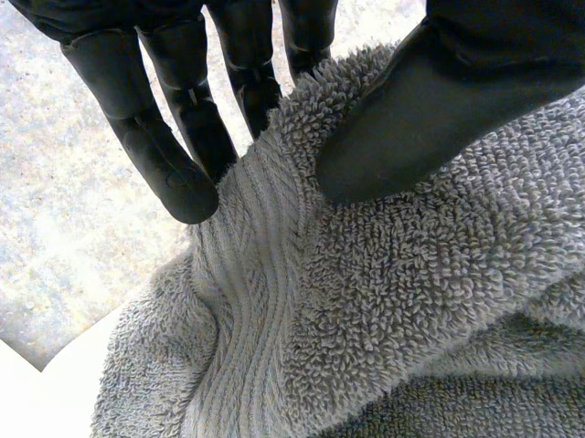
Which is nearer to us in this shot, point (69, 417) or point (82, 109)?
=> point (69, 417)
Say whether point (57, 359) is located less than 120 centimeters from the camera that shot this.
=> yep
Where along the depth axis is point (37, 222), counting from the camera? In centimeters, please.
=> about 52.2 centimeters
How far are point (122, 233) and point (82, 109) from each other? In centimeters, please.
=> about 19.4 centimeters
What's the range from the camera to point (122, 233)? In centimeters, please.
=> about 57.3 centimeters
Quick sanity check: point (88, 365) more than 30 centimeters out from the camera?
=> yep
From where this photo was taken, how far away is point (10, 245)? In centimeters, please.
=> about 51.4 centimeters
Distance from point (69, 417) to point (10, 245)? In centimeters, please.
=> about 27.6 centimeters
